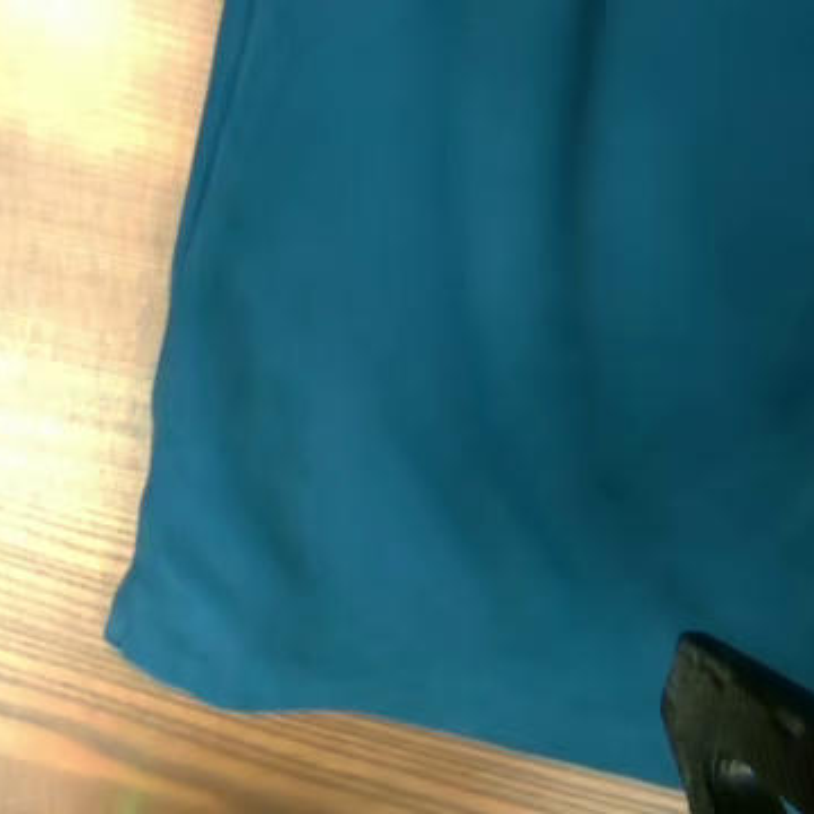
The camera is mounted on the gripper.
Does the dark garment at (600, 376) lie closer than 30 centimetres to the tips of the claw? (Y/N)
Y
